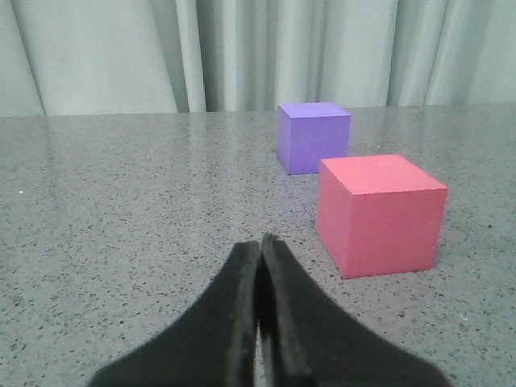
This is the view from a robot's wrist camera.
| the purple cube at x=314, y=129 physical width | 7.7 centimetres. |
